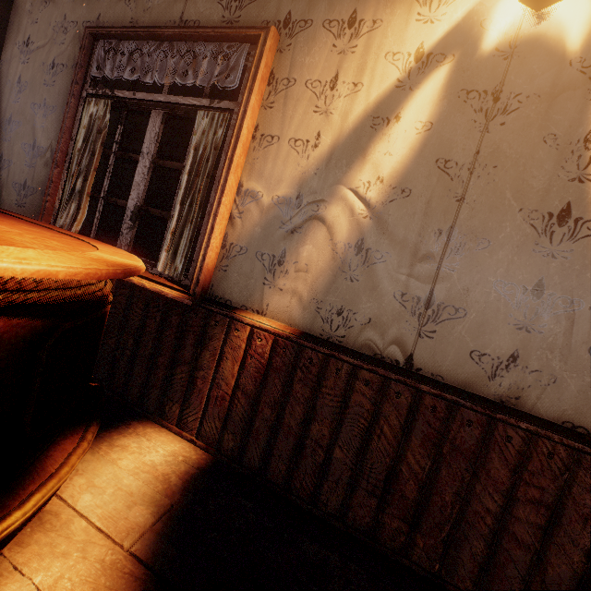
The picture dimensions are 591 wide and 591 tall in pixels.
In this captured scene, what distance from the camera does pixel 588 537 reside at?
1170mm

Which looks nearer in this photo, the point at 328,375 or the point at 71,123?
the point at 328,375

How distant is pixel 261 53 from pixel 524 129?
1.42m

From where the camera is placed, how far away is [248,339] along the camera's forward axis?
1685 millimetres

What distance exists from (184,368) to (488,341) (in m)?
1.65

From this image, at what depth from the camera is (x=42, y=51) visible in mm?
2438

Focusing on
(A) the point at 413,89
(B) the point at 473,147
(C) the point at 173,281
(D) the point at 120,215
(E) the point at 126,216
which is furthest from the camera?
(D) the point at 120,215

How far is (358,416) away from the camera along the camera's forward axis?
1.47 metres

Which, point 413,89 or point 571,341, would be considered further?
point 413,89

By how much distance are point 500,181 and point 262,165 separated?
48.1 inches

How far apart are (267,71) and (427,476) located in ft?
7.56

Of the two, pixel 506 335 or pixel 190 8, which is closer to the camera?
pixel 506 335

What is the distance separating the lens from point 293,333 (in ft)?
5.25

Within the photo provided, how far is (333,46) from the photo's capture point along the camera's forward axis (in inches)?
64.1

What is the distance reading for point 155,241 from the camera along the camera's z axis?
395cm

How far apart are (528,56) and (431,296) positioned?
45.4 inches

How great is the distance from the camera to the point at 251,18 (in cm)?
180

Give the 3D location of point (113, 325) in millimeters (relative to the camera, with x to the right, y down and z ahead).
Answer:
(-1248, 205, 2021)

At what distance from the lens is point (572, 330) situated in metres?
1.24

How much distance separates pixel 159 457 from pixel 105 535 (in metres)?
0.48

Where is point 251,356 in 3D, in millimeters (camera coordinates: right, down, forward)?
(-249, 348, 1675)

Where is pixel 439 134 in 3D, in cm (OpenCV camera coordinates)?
(70, -78, 144)

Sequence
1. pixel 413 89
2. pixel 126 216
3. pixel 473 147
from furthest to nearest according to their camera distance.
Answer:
1. pixel 126 216
2. pixel 413 89
3. pixel 473 147
